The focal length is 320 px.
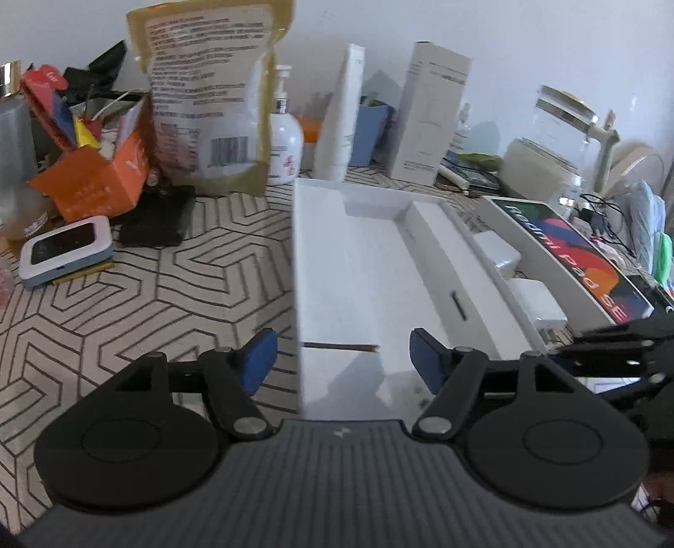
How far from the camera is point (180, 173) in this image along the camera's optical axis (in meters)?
0.296

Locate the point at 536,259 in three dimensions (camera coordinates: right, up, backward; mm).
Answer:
(223, 1, -310)

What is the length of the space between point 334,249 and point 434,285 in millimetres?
97

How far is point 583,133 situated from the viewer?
40.0 centimetres

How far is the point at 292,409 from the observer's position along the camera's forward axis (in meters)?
0.163

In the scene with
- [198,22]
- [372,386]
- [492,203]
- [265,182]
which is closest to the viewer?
[372,386]

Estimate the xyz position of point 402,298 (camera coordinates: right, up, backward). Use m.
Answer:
(0.050, -0.031, -0.251)

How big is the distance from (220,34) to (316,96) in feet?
0.739

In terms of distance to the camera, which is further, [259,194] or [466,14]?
[466,14]

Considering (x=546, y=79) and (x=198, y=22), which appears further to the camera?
(x=546, y=79)

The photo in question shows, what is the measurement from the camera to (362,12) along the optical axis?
37.6 cm

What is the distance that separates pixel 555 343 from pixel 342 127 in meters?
0.338

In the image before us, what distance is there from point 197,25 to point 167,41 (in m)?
0.038

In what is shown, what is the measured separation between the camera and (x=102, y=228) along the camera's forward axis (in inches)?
8.51

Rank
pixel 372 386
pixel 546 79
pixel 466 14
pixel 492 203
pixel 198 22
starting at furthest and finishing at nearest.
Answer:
pixel 546 79 → pixel 466 14 → pixel 492 203 → pixel 198 22 → pixel 372 386

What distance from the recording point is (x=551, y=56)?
499mm

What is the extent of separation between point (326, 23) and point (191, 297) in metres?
0.426

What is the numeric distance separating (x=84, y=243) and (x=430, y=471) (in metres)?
0.281

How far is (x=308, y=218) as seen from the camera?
0.259 m

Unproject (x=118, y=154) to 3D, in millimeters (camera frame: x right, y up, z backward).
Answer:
(-200, 95, -218)

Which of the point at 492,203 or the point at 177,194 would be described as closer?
the point at 177,194

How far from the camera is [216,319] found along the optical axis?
20.2 centimetres

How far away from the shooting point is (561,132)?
0.430 meters
